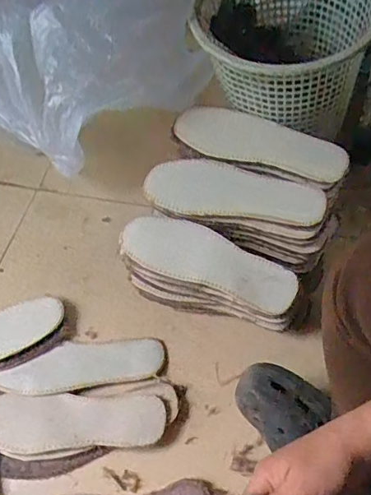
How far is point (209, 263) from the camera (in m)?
0.598
